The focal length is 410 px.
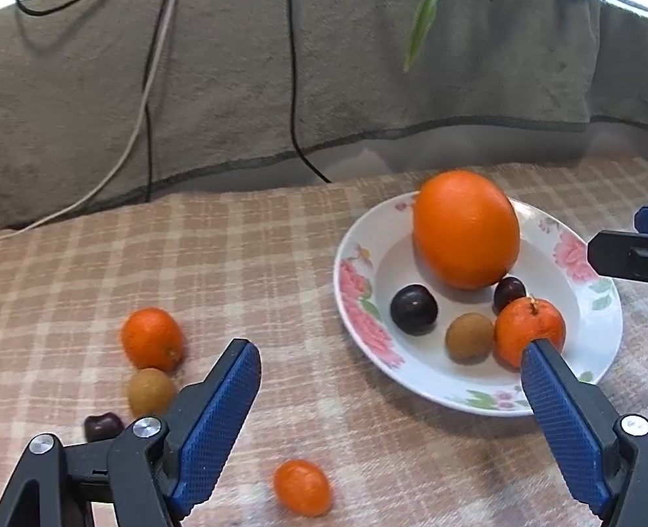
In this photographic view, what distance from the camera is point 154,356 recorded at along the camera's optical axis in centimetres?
20.4

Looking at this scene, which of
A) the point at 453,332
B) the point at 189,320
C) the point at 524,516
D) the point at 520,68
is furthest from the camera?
the point at 520,68

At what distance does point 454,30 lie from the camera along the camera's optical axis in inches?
11.50

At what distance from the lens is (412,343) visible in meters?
0.221

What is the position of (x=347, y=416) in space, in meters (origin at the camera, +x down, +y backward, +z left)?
(0.080, -0.200, -0.010)

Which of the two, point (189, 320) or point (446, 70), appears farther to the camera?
point (446, 70)

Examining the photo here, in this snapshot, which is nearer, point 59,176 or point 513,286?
point 513,286

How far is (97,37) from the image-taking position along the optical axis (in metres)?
0.240

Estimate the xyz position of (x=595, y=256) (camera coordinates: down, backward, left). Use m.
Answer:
(-0.001, -0.138, -0.110)

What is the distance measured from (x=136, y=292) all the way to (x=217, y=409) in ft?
0.656

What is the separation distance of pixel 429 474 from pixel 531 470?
0.173 feet

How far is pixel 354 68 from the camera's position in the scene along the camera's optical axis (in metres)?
0.306

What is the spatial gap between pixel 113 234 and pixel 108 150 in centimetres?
7.6

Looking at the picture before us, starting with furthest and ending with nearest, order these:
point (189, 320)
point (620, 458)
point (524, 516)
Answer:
point (189, 320) > point (524, 516) > point (620, 458)

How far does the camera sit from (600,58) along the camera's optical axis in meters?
0.317

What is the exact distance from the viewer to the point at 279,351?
23.0 cm

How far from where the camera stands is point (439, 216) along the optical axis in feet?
0.742

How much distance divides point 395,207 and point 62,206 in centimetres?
31.5

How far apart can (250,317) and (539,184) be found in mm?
298

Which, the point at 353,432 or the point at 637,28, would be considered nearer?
the point at 353,432

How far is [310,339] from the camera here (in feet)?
0.769

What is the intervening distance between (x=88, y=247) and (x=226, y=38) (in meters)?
0.196

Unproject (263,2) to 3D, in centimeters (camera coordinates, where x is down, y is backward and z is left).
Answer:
(-19.1, -25.5, 5.3)
